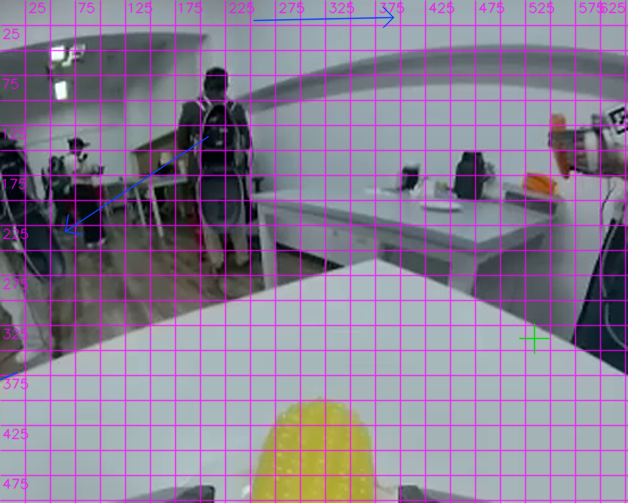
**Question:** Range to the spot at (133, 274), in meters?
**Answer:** 2.55 meters

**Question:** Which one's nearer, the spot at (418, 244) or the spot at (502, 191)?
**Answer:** the spot at (418, 244)

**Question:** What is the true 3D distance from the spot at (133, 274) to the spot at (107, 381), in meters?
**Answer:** 2.77 meters

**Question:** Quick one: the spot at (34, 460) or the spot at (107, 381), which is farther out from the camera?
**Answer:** the spot at (107, 381)

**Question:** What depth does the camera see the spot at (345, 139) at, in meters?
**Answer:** 2.22 meters

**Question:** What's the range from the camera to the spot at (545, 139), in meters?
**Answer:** 1.28 meters

